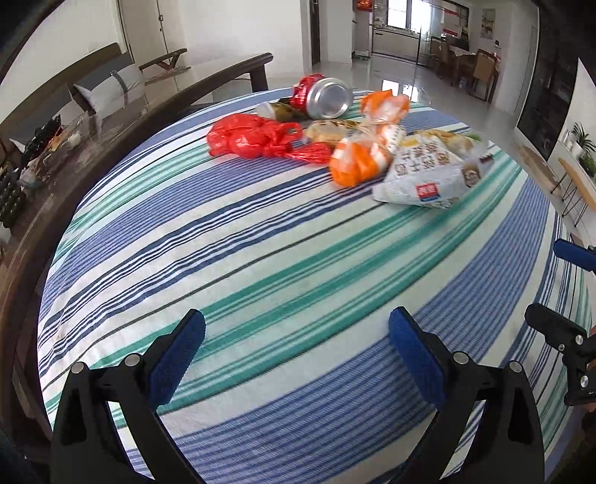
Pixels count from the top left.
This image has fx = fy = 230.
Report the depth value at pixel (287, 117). Pixel (287, 117) sits about 22.8 cm away.
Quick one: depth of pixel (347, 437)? Its depth is about 8.0 cm.
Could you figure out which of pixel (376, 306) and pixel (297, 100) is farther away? pixel (297, 100)
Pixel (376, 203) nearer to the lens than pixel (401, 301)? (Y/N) N
